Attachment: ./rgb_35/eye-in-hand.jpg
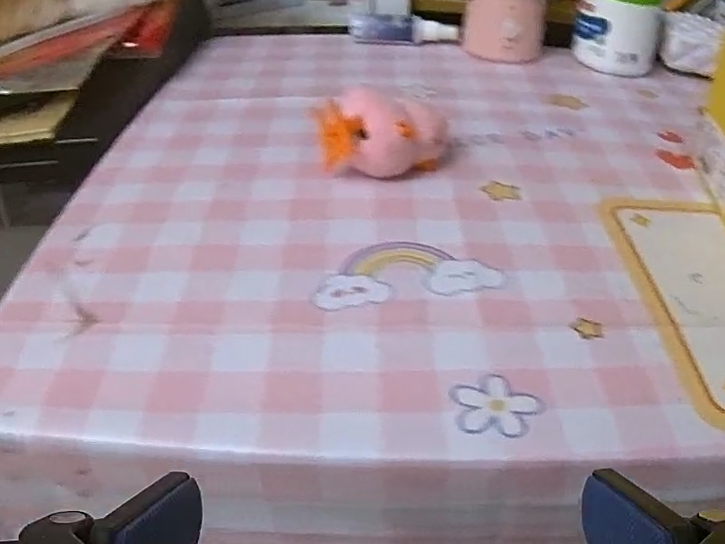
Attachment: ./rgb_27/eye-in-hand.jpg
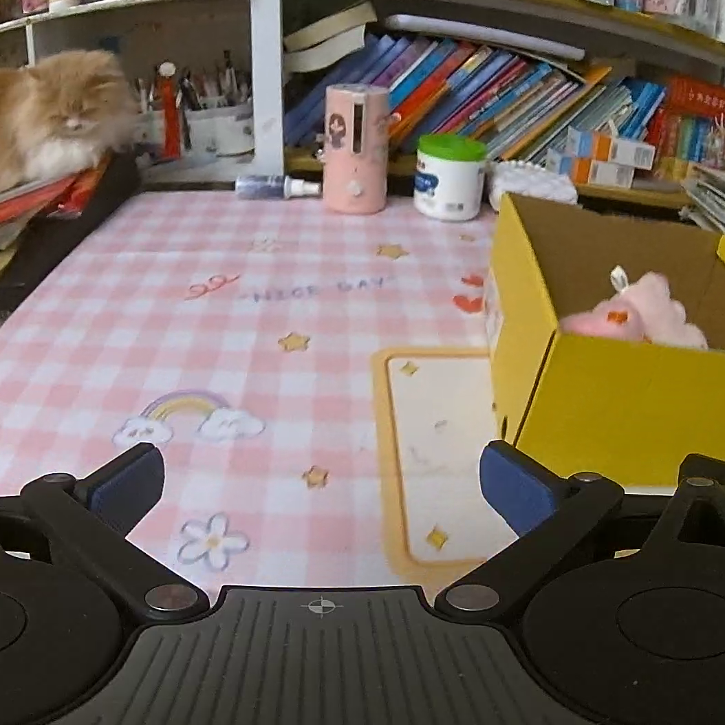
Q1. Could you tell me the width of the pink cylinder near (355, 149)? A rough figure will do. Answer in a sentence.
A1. The real width of the pink cylinder near (355, 149) is roughly 3 inches.

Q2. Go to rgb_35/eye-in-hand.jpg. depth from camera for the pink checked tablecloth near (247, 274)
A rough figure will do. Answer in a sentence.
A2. The pink checked tablecloth near (247, 274) has a depth from the camera of 14 inches.

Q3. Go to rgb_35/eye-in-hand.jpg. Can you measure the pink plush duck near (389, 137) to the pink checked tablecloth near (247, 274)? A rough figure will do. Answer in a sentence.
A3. Taking depth into account, the pink plush duck near (389, 137) and the pink checked tablecloth near (247, 274) are 5 inches apart.

